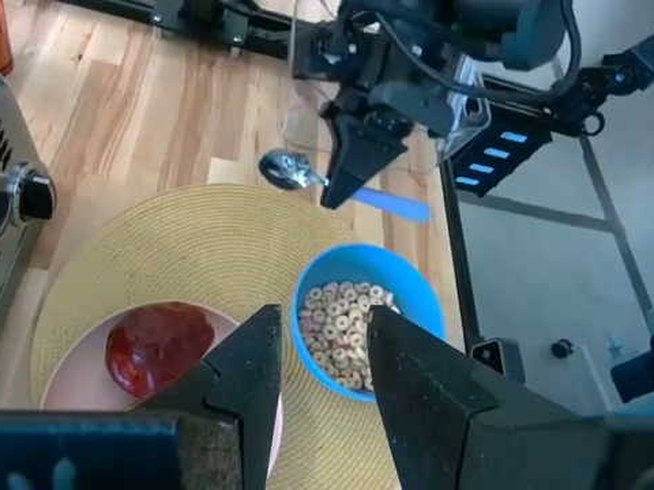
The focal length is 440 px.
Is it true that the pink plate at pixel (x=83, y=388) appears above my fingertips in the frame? no
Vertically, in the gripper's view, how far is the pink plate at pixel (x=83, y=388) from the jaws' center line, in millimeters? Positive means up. -180
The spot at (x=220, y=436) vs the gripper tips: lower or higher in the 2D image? lower
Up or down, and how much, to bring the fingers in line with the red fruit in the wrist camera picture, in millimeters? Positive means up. -127
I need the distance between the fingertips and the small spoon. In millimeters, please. 274
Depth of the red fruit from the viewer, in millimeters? 343
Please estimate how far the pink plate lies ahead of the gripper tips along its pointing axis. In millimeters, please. 209
